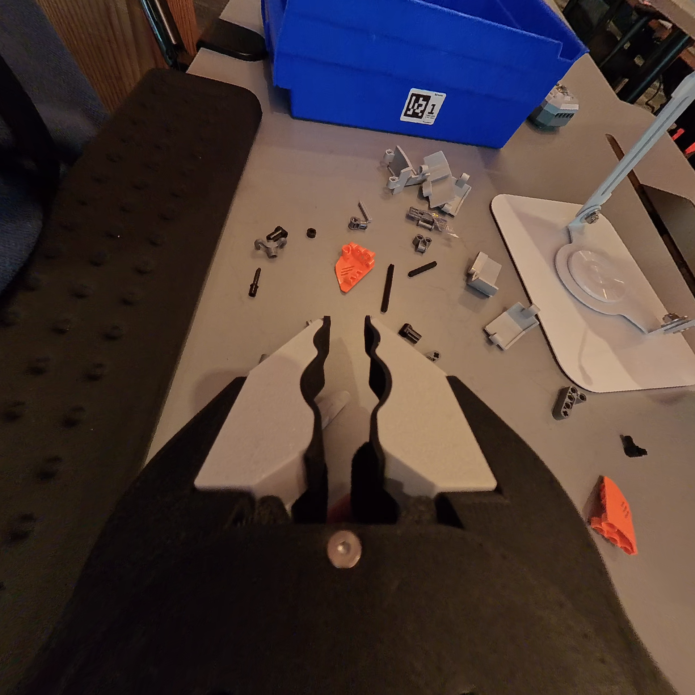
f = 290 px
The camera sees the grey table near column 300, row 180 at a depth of 10.4 in.
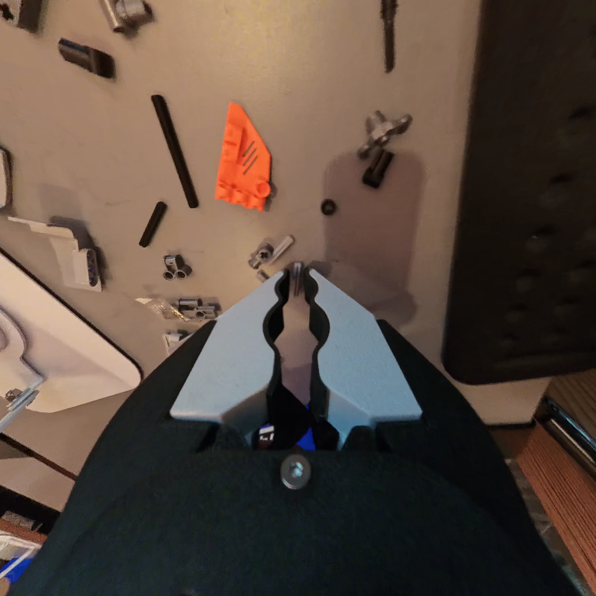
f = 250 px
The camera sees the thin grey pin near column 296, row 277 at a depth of 6.1 in.
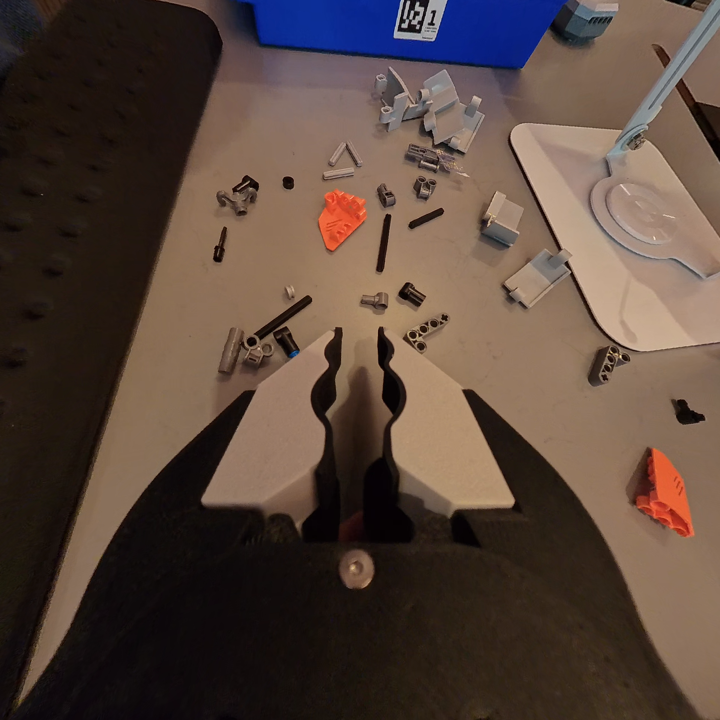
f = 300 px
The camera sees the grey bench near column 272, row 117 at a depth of 9.0 in.
